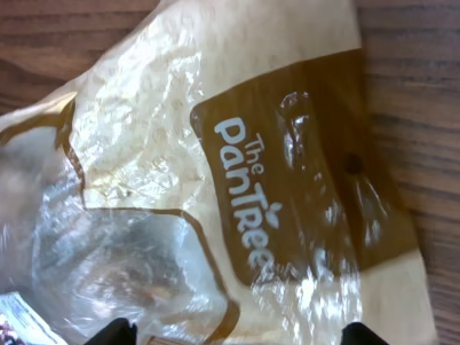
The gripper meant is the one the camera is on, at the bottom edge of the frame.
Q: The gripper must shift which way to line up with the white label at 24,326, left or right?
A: Left.
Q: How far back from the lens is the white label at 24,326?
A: ~16.2 centimeters.
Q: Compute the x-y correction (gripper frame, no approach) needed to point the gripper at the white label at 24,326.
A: Left by 9.9 centimeters, then down by 4.5 centimeters.
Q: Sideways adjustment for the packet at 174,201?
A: Left by 2.7 centimeters.
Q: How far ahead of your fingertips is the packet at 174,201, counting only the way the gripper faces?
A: ~5.1 centimeters.
